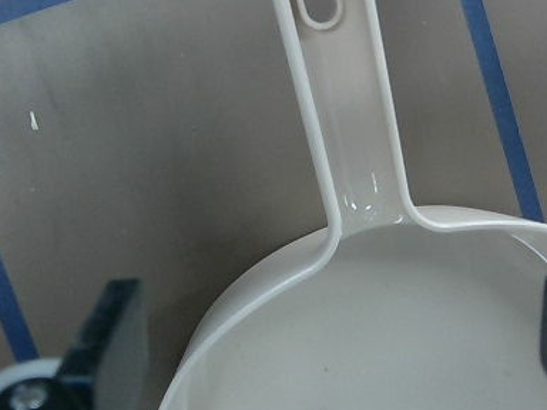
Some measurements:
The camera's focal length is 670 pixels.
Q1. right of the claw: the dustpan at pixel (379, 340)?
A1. Yes

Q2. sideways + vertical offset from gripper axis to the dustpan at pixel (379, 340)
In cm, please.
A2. right 2.4, down 9.1

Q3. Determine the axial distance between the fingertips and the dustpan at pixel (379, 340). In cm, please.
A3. 13.2

